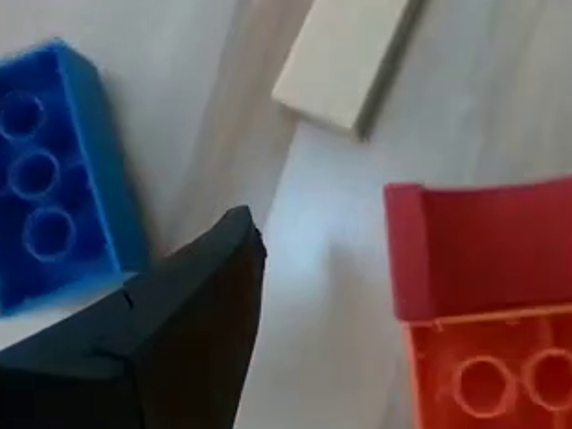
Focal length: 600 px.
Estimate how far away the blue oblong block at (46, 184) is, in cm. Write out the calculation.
Actual size ≈ 6.3 cm
Endpoints: (11, 58), (77, 294)
Size in the image = √((77 - 11)² + (294 - 58)²) = 245 px
Distance = focal length · actual size / size in the image = 600 · 6.3 / 245 = 15.4 cm
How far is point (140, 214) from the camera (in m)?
0.166
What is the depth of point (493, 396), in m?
0.130
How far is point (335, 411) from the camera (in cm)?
15.1
